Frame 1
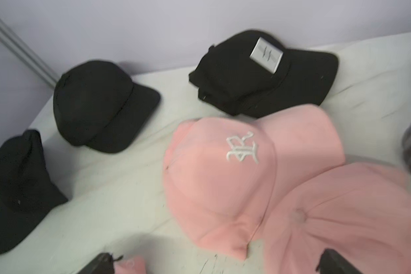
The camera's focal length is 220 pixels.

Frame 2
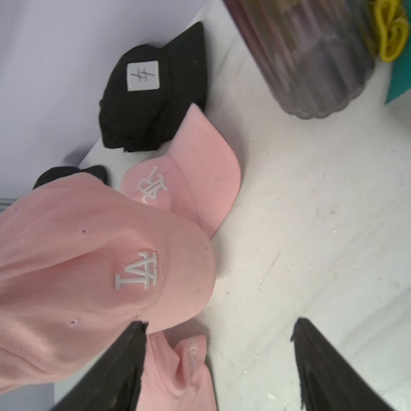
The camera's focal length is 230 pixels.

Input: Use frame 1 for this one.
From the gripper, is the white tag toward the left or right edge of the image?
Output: Right
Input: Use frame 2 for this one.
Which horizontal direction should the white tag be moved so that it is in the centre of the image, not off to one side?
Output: Right
